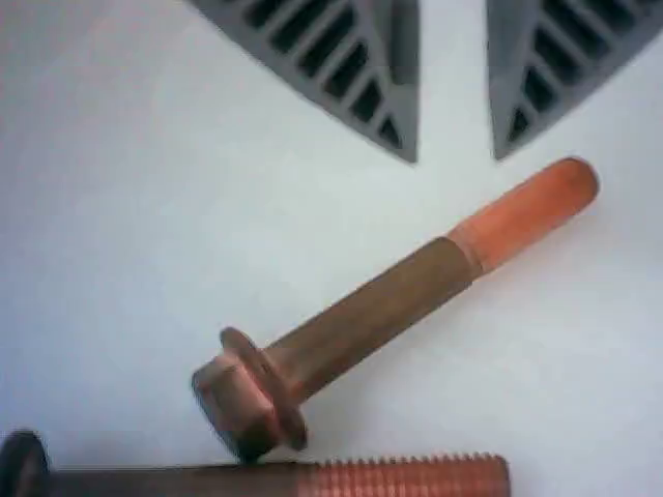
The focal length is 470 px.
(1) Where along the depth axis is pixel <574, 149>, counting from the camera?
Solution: 18.1 cm
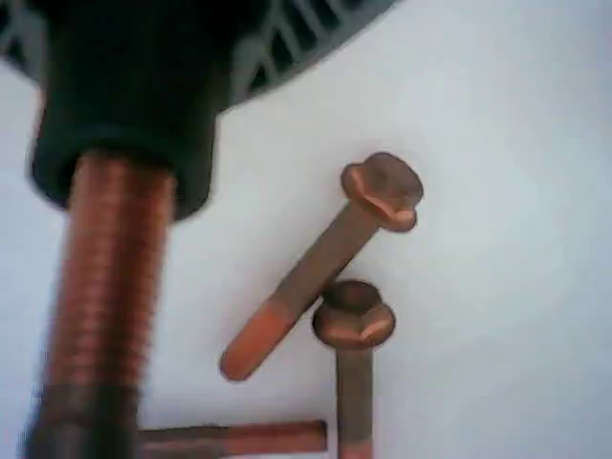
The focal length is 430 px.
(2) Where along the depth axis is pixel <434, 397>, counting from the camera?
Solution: 19.3 cm
